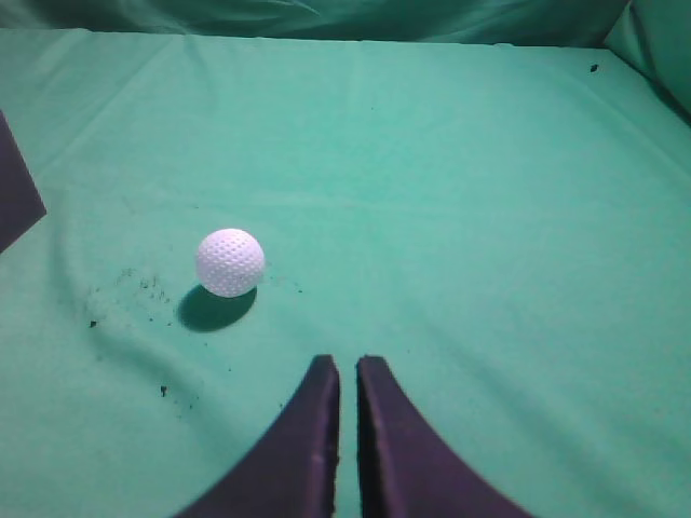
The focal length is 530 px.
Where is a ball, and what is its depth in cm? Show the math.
Position in the image: (231, 261)
Edge pixels: (195, 263), (265, 263)
Span in the image = 265 - 195 = 70 px
True span: about 3.8 cm
Distance from the camera = focal length * true span / span in the image = 530 * 3.8 / 70 = 28.8 cm
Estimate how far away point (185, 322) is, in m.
0.302
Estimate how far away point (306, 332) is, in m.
0.295
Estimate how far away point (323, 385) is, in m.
0.100
